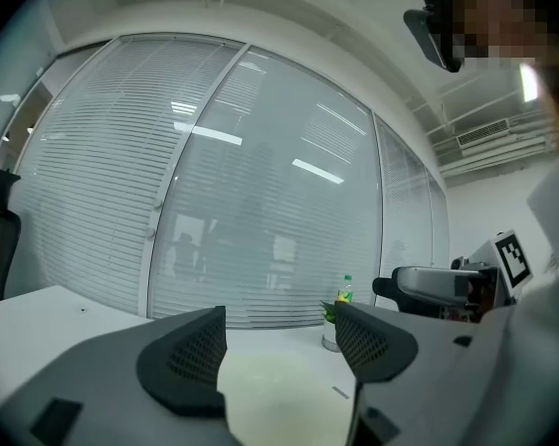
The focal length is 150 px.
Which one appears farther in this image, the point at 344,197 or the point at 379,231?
the point at 379,231

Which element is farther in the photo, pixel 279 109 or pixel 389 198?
pixel 389 198

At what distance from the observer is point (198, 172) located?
0.481 m

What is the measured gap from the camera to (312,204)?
0.640 meters

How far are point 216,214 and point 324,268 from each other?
495 mm

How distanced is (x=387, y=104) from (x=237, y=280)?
6.989ft

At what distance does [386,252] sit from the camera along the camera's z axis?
0.790 metres

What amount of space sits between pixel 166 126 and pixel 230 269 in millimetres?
606

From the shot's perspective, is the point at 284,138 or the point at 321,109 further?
the point at 321,109

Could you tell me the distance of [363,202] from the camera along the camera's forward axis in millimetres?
768

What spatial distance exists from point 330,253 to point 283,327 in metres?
0.369

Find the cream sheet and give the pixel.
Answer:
[278,405]

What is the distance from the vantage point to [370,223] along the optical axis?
2.523ft

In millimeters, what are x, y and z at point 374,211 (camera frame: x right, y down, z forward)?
(558, -73, 794)

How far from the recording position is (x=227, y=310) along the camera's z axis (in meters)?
0.457

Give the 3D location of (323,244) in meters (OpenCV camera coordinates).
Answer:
(0.194, 0.096, 0.637)

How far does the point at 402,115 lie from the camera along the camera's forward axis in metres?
1.325

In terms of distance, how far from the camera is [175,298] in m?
0.399
